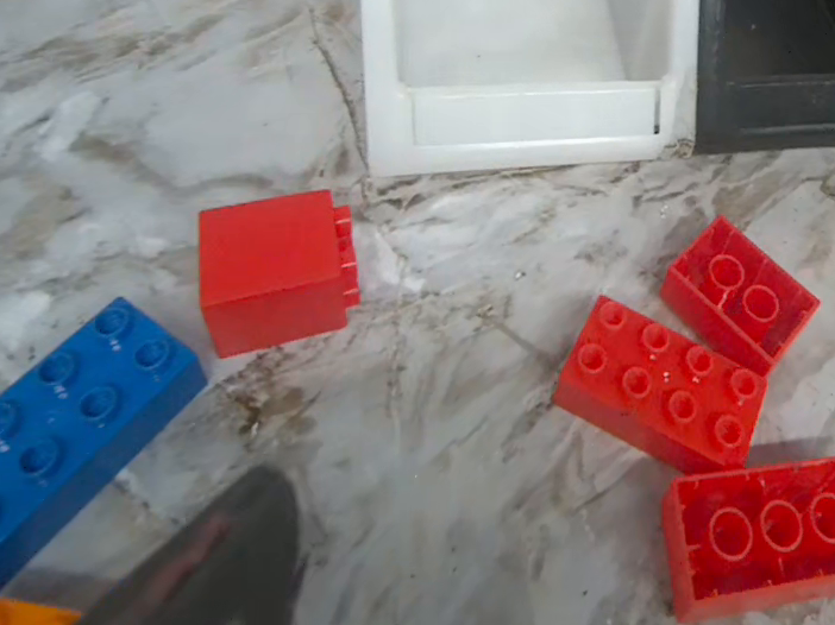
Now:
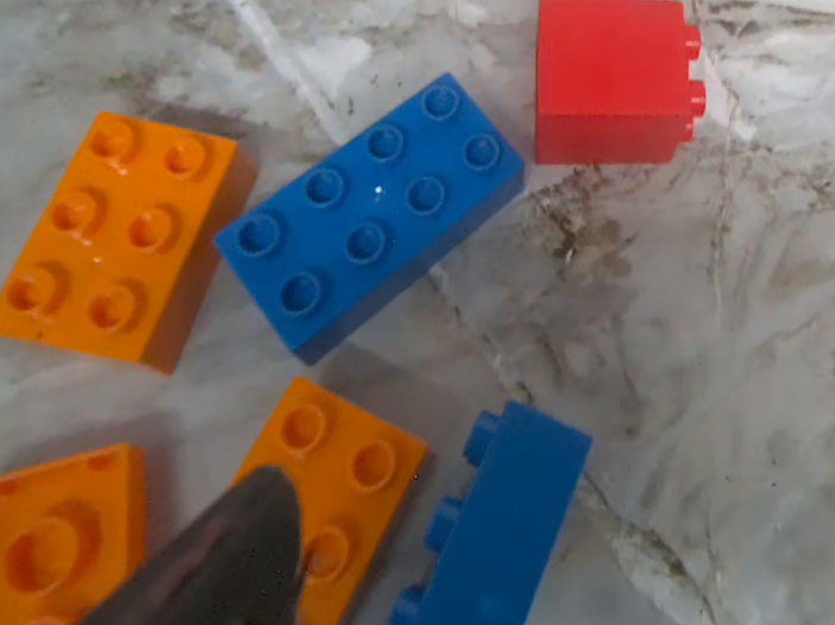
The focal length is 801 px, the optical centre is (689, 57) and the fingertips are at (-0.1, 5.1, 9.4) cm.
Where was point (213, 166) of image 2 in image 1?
out of view
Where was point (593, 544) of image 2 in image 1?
out of view
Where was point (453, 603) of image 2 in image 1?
out of view
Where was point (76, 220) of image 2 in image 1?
out of view
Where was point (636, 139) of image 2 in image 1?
[305, 313]
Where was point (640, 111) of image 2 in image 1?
[289, 285]
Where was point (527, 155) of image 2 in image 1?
[207, 351]
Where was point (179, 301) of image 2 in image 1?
out of view
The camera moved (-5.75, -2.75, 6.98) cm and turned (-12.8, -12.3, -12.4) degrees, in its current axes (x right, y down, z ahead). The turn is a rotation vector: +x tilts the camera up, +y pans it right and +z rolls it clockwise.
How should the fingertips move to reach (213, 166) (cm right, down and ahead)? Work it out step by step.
Same point in image 1: out of view, so can't triangulate
Depth ≈ 18.7 cm
Right of the camera = (x - centre x) · depth / focal length = (213 - 689) · 18.7 / 801 = -11.1 cm
Down from the camera = (y - centre y) · depth / focal length = (166 - 57) · 18.7 / 801 = 2.5 cm
Offset = (right, down, depth) - fingertips = (-11.1, 2.5, 18.7) - (-0.1, 5.1, 9.4) = (-11.0, -2.6, 9.3) cm
Between the fingers? no
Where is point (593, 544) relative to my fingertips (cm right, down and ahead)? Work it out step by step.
Same point in image 1: out of view, so can't triangulate
Depth ≈ 18.4 cm
Right of the camera ≈ -2.2 cm
Down from the camera ≈ 10.4 cm
Offset = (right, down, depth) - fingertips = (-2.2, 10.4, 18.4) - (-0.1, 5.1, 9.4) = (-2.1, 5.3, 9.0) cm
Between the fingers? no
